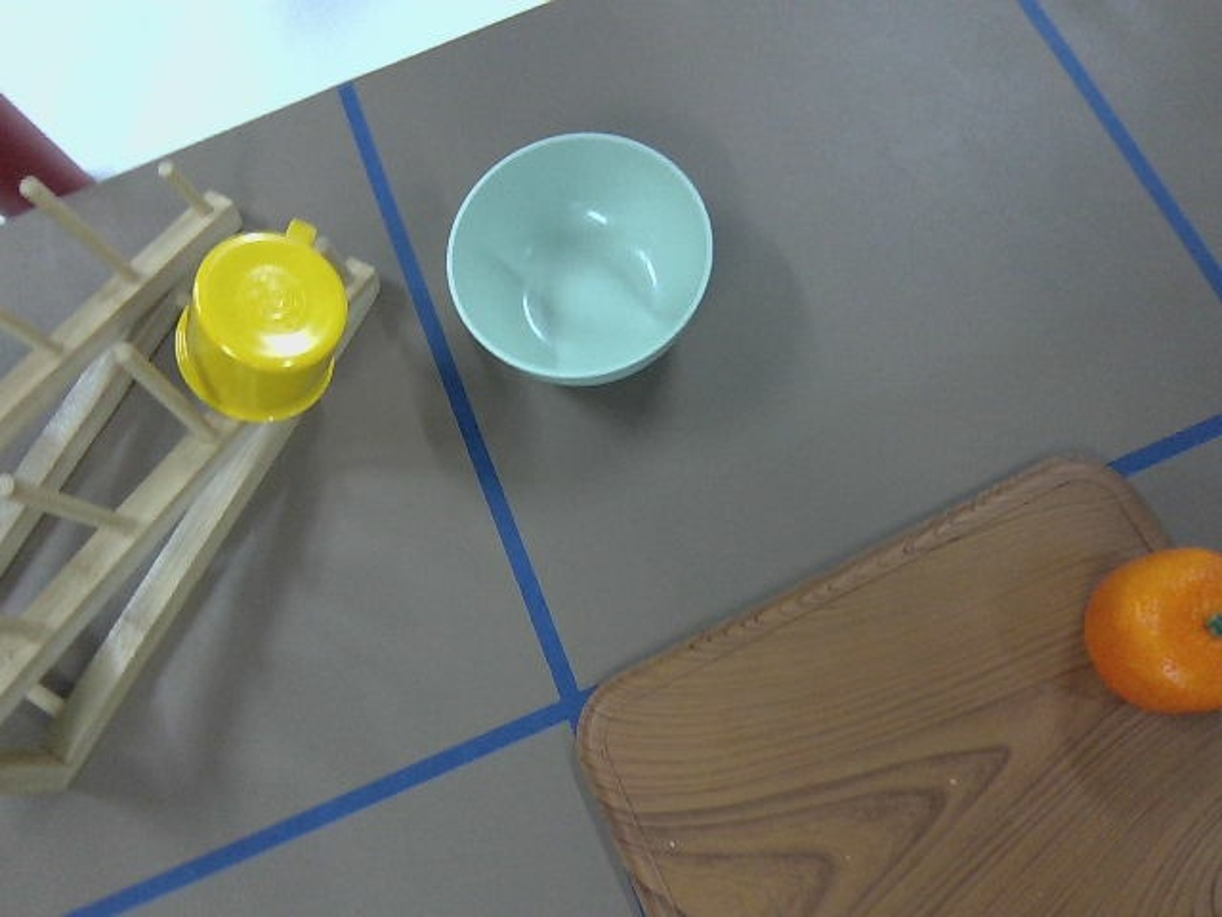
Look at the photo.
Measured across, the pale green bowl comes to 13.1 cm.
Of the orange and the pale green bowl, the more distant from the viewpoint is the pale green bowl.
